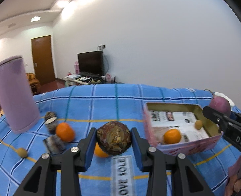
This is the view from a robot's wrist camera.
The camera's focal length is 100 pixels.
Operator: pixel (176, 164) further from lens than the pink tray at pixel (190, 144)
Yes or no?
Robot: no
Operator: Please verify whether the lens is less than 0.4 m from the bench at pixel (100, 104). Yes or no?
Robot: yes
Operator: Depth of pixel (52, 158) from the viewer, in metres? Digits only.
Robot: 0.06
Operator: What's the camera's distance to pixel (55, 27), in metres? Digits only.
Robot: 2.58
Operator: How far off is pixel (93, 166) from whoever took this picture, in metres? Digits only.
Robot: 0.15
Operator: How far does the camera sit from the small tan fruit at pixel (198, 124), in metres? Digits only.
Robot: 0.22
